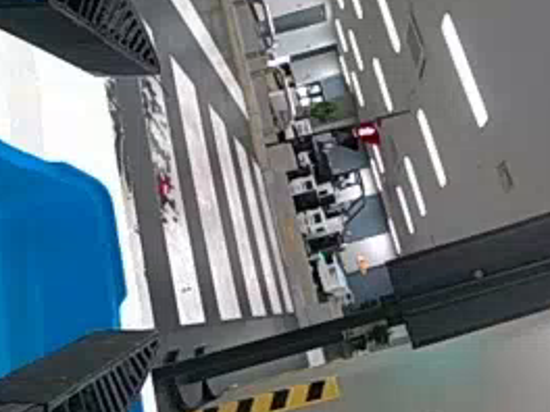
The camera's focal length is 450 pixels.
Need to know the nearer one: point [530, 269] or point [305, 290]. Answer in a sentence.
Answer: Pretty sure it's point [530, 269].
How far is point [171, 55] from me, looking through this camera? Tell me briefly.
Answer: Close to 12.9 feet.
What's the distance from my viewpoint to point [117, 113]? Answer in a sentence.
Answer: I'd say 8.5 feet.
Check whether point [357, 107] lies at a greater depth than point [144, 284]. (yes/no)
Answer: yes
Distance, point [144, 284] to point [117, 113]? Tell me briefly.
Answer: Best guess: 3.1 feet.
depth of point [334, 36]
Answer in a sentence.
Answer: That's 26.9 feet.
